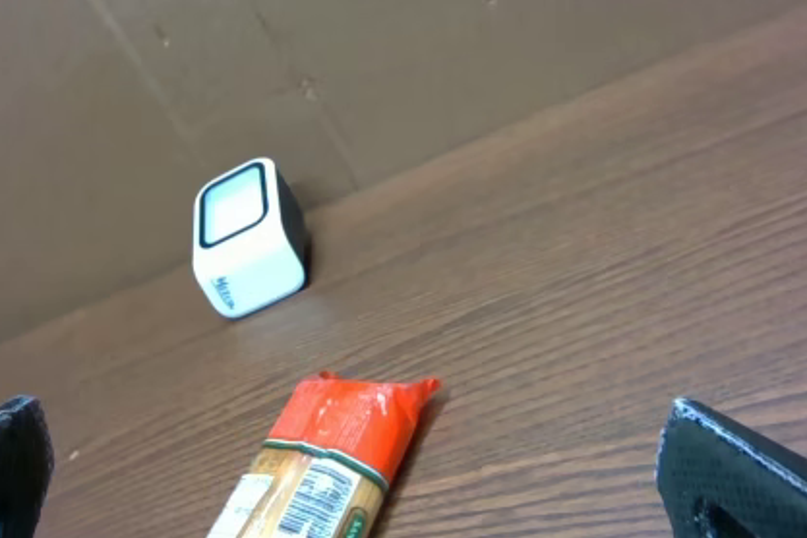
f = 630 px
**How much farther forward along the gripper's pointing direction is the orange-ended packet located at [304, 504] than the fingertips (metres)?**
0.136

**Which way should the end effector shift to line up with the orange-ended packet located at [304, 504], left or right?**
left

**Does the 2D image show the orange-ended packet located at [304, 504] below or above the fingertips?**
below

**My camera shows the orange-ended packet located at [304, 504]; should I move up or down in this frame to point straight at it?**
down

